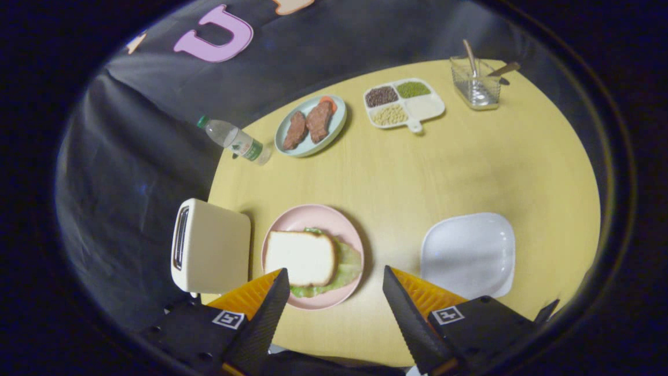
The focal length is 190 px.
camera proximity point (254, 305) vs point (472, 244):
Point (254, 305)
camera proximity point (330, 323) vs point (462, 103):
Point (330, 323)
camera proximity point (281, 227) vs point (367, 244):
Point (367, 244)
sensor-to-point (322, 148) distance:
426 millimeters
real distance point (254, 305) to point (322, 148):
389 millimeters
